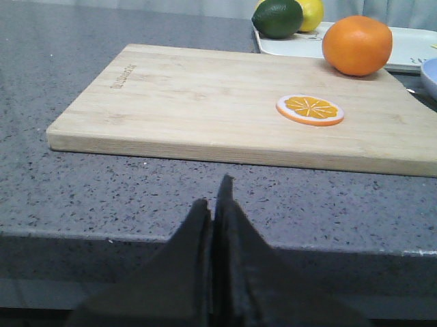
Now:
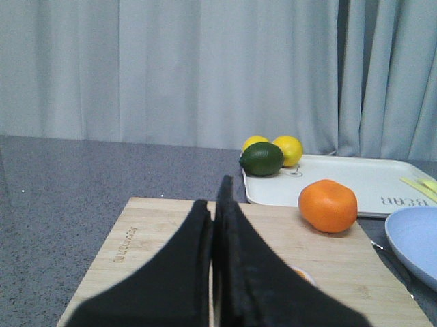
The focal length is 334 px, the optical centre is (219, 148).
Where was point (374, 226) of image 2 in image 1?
[404, 79]
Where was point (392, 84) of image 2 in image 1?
out of view
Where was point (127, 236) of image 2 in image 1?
[125, 70]
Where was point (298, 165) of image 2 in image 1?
[316, 32]
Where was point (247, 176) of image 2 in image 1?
[260, 37]
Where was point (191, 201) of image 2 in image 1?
[197, 49]
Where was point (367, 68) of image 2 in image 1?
out of view
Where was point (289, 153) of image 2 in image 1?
[308, 13]
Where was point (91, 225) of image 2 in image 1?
[84, 67]
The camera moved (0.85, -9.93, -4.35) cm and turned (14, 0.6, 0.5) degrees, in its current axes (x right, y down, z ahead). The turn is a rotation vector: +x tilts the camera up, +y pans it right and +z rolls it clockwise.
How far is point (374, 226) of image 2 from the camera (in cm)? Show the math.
In image 1: (404, 79)
Lens distortion: small
Corrected for the turn = (404, 79) rotated by (-14, -0.6, -0.5) degrees = (396, 160)
Disparity in y = 160 - 226 = -66 px
Pixels from centre = 160 - 148 = 12 px
Depth = (focal length * move down - pixels from centre * move ahead) / disparity = (334 * (-9.93) - 12 * (-4.35)) / (-66) = (-3316.62 - (-52.2)) / (-66) = -3264.42 / (-66) = 49.5 cm
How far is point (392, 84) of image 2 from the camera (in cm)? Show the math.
In image 1: out of view, so can't triangulate
Depth: about 78.0 cm
